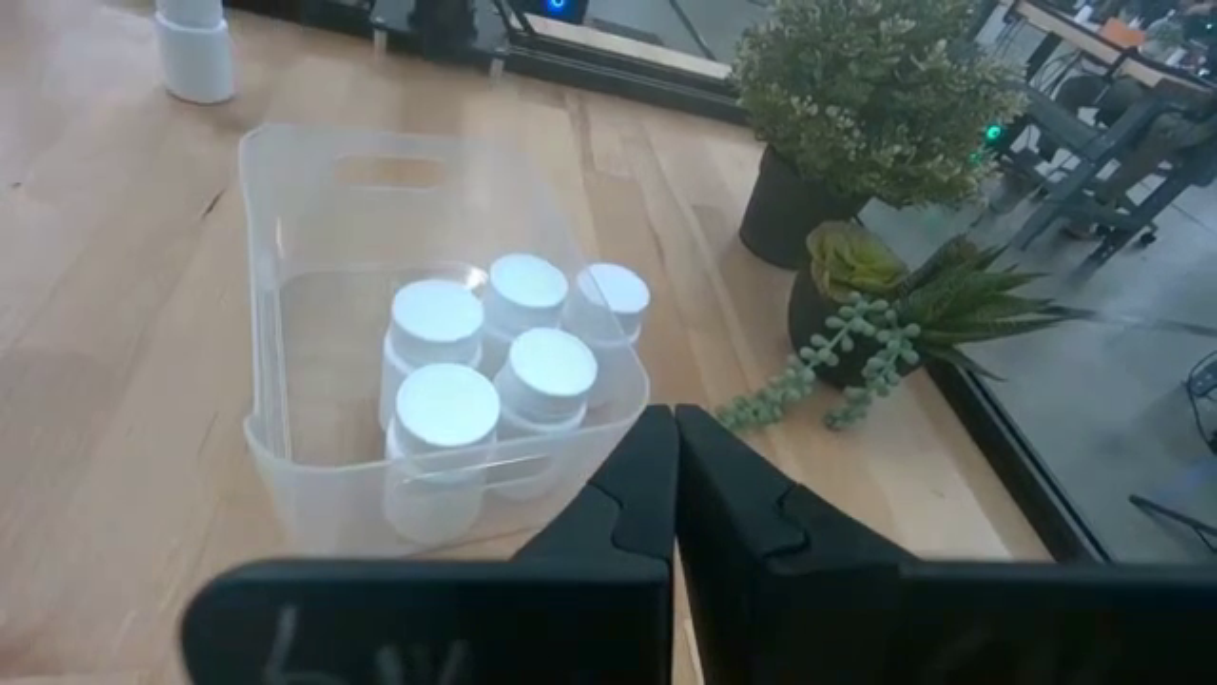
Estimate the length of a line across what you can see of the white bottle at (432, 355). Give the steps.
Physical size ≈ 3.8 cm
Endpoints: (382, 352), (479, 359)
Size in pixels = √((479 − 382)² + (359 − 352)²) = 97 px
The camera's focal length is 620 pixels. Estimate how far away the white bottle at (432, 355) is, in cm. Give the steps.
Distance from the camera = focal length × physical size / size in pixels = 620 × 3.8 / 97 = 24.3 cm
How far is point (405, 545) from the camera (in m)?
0.242
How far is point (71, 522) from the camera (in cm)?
21.9
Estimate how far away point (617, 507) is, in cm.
6.9
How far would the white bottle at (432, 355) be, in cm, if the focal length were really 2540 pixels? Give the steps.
Distance from the camera = focal length × physical size / size in pixels = 2540 × 3.8 / 97 = 99.5 cm
